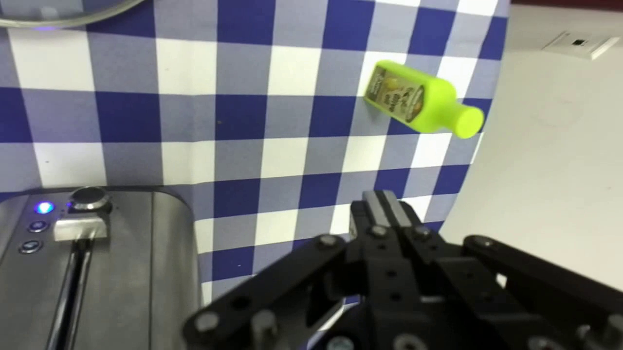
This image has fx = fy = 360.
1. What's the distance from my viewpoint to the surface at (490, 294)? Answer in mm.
91
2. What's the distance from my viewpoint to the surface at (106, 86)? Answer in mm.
255
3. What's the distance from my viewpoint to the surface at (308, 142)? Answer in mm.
331
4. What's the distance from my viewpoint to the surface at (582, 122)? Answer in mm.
678
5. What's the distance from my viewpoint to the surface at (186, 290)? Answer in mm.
221
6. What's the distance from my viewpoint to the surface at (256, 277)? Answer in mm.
101
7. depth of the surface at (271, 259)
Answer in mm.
384
